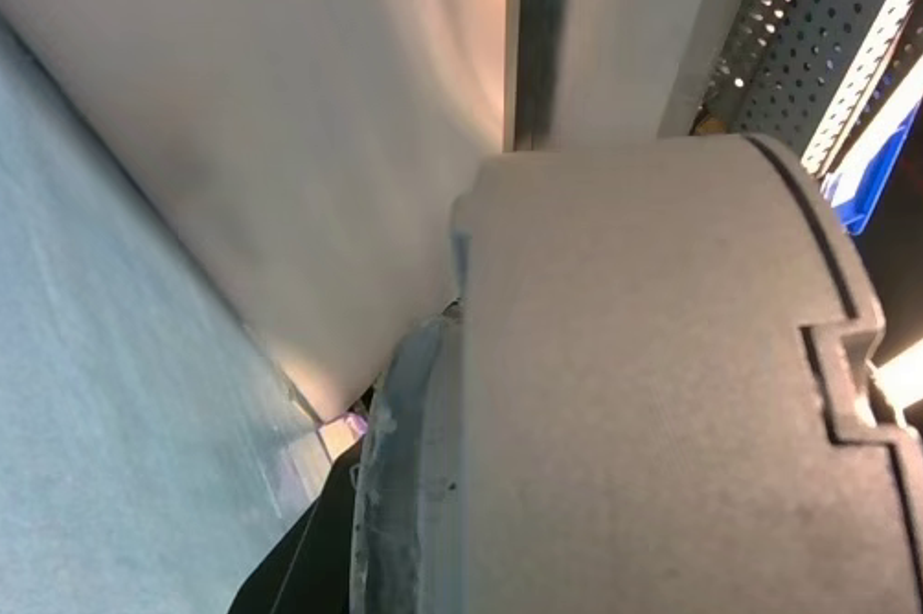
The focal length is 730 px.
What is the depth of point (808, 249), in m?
0.068
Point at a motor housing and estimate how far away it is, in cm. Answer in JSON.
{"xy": [681, 475], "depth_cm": 6.1}
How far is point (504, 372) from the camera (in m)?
0.064
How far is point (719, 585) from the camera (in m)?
0.059
